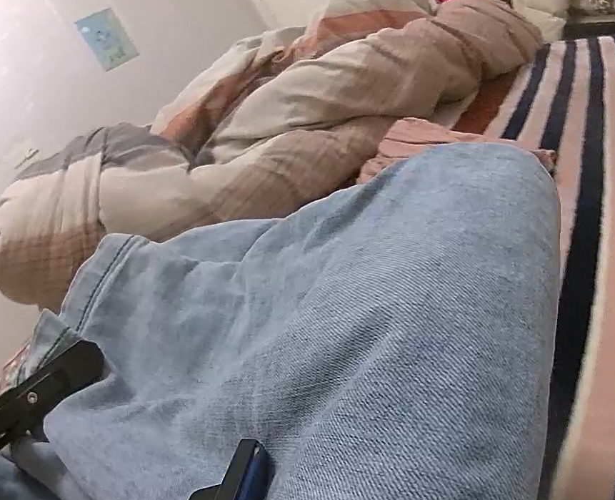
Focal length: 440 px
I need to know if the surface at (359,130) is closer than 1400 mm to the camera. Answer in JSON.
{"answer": true}
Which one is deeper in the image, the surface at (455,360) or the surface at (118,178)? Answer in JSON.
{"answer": "surface at (118,178)"}
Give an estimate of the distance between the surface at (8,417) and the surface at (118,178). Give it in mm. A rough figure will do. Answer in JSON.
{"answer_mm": 519}
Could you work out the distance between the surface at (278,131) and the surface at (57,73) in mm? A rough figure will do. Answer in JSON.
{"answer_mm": 2172}
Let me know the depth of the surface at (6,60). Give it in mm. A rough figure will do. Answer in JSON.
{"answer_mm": 1877}
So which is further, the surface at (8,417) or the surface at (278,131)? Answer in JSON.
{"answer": "surface at (278,131)"}
